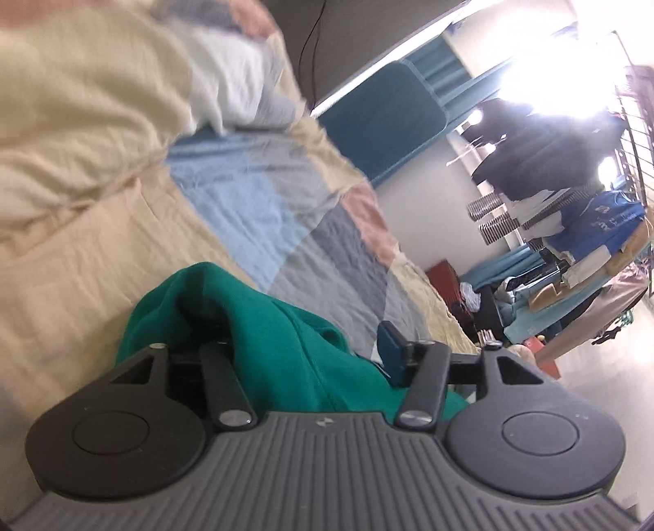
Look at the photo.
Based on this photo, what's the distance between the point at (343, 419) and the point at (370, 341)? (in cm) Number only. 40.3
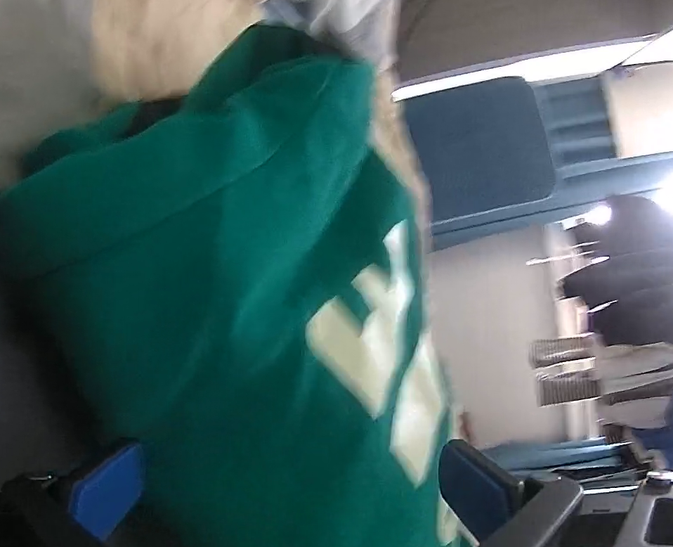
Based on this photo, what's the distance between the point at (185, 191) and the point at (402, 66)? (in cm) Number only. 140.4
